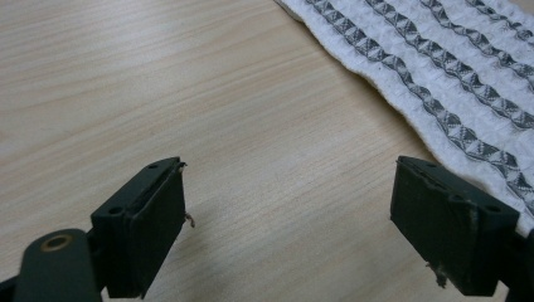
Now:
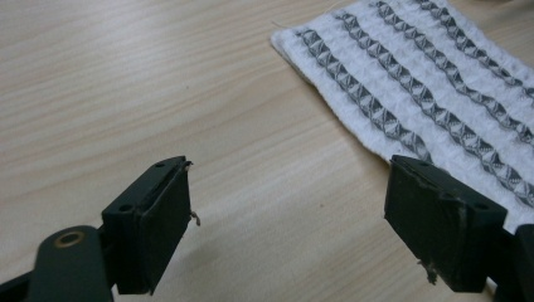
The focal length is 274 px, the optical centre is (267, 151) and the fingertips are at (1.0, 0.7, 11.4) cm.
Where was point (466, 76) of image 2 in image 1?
[451, 13]
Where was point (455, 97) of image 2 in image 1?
[439, 30]
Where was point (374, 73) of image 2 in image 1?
[360, 9]
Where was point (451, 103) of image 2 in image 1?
[434, 35]
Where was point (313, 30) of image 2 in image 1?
out of view
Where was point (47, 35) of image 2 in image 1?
out of view
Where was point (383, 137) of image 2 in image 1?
[366, 60]
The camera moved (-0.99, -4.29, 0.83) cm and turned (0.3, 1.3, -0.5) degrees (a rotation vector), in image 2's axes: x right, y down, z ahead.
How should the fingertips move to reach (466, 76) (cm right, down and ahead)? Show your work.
In image 1: (451, 13)
Lens distortion: small
With the camera's turn undone = (451, 13) rotated by (-0.3, -1.3, 0.5) degrees = (443, 18)
Disparity in y = 18 - 76 = -58 px
Pixels from centre = 18 - 151 = -133 px
Depth = (focal length · move down - pixels from centre · move ahead) / disparity = (274 · (-4.29) - (-133) · 0.83) / (-58) = (-1175.46 - (-110.39)) / (-58) = -1065.07 / (-58) = 18.4 cm
Right of the camera ≈ 13.5 cm
Down from the camera ≈ -5.1 cm
Offset = (right, down, depth) - fingertips = (13.5, -5.1, 18.4) - (1.0, 0.7, 11.4) = (12.5, -5.8, 7.0) cm
Is that point where the fingertips would close? no
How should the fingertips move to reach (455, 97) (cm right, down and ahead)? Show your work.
In image 1: (439, 30)
Lens distortion: small
With the camera's turn undone = (439, 30) rotated by (-0.3, -1.3, 0.5) degrees = (431, 35)
Disparity in y = 35 - 97 = -62 px
Pixels from centre = 35 - 151 = -116 px
Depth = (focal length · move down - pixels from centre · move ahead) / disparity = (274 · (-4.29) - (-116) · 0.83) / (-62) = (-1175.46 - (-96.28)) / (-62) = -1079.18 / (-62) = 17.4 cm
Right of the camera ≈ 12.1 cm
Down from the camera ≈ -3.4 cm
Offset = (right, down, depth) - fingertips = (12.1, -3.4, 17.4) - (1.0, 0.7, 11.4) = (11.1, -4.1, 6.0) cm
Is that point where the fingertips would close? no
